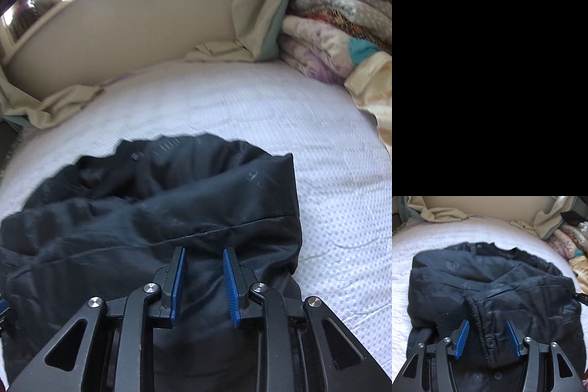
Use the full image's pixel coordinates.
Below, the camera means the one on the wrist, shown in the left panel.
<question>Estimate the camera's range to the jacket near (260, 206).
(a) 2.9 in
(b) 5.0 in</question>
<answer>b</answer>
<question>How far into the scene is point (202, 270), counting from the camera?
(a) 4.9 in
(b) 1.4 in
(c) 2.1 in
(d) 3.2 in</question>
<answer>a</answer>
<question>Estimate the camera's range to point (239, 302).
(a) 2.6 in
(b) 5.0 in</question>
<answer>a</answer>
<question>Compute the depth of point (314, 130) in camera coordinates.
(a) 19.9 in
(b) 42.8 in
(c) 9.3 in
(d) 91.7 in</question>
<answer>c</answer>
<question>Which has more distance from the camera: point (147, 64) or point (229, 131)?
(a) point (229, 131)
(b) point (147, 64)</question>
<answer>b</answer>
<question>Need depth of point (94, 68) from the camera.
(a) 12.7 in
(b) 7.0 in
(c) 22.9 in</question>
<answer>c</answer>
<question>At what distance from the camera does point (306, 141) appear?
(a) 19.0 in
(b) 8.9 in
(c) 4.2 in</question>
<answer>b</answer>
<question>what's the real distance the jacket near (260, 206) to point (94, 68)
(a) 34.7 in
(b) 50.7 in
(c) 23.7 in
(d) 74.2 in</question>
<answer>a</answer>
